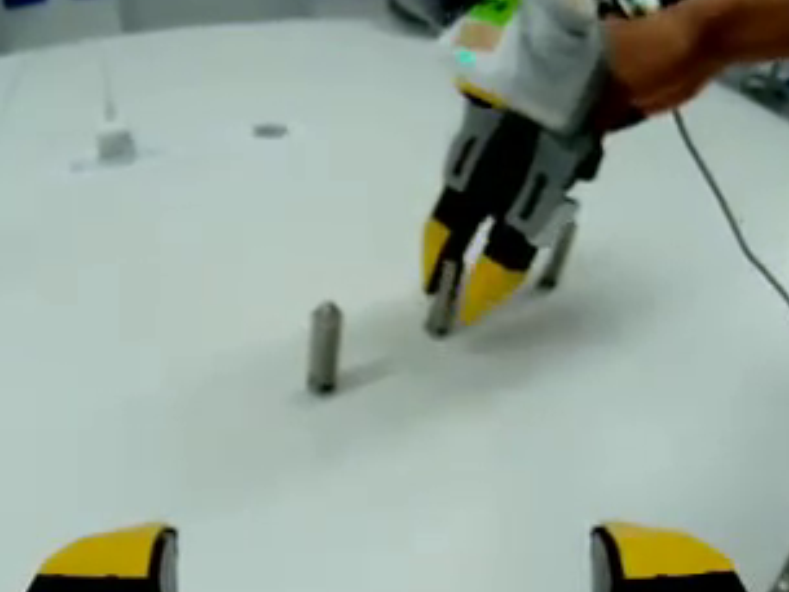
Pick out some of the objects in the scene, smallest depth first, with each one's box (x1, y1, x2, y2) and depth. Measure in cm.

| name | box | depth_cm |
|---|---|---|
| silver metal cylinder | [308, 302, 341, 396] | 26.8 |
| white power adapter | [96, 119, 135, 165] | 45.6 |

